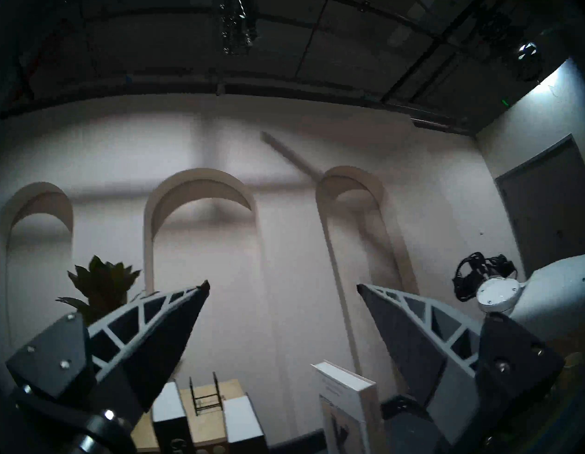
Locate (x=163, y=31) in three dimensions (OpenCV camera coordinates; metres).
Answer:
(-1.777, -2.696, 2.486)

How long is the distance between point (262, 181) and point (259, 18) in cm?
280.4

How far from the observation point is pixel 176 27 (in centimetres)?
249.8

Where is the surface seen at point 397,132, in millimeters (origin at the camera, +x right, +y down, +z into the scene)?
(1219, -1090, 2498)

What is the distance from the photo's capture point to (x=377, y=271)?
6.661ft

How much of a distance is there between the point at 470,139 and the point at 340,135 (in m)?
2.930

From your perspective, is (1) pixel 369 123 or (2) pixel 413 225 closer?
(2) pixel 413 225

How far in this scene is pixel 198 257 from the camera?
1.617 metres

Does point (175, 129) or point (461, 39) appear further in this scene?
point (461, 39)

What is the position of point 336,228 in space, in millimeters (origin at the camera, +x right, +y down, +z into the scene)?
(406, 11, 2055)

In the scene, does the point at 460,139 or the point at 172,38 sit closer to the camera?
the point at 172,38

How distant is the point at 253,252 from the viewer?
174.1cm

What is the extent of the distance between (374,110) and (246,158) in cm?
171.9

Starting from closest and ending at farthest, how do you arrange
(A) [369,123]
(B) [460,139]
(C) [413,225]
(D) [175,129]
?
(D) [175,129]
(C) [413,225]
(A) [369,123]
(B) [460,139]

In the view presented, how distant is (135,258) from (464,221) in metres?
3.464

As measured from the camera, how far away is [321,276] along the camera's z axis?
5.442 feet

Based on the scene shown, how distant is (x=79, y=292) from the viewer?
1240 millimetres

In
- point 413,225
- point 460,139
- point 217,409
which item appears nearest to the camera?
point 217,409

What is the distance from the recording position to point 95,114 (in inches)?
59.30

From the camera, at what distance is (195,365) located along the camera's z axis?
1390 mm

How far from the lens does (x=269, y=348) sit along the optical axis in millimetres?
1556

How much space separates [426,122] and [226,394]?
148.92 inches

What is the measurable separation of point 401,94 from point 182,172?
3.893 meters
